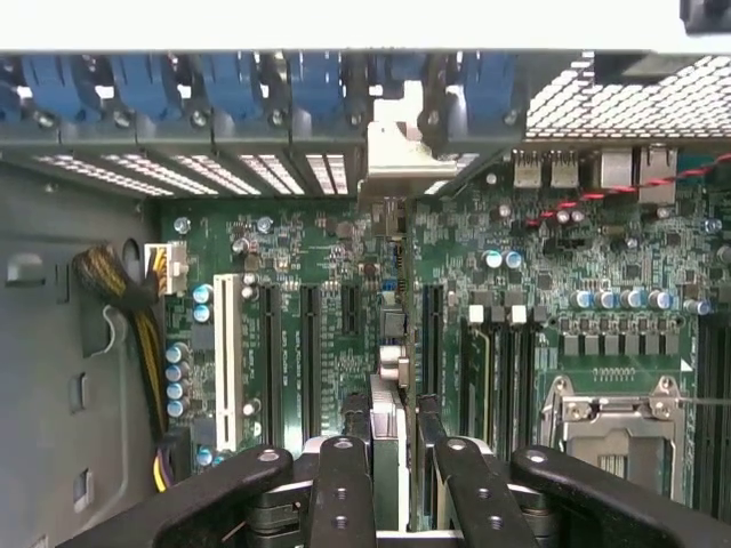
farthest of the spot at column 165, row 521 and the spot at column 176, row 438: The spot at column 176, row 438.
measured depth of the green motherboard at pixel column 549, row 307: 0.230 metres.
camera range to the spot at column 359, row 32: 0.076 metres.
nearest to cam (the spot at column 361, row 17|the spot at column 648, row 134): The spot at column 361, row 17.
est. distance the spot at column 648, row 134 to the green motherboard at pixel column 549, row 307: 0.090 metres.
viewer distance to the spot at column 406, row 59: 0.107 metres.
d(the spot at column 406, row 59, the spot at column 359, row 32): 0.035 metres.
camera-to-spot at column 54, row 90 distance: 0.104 metres.
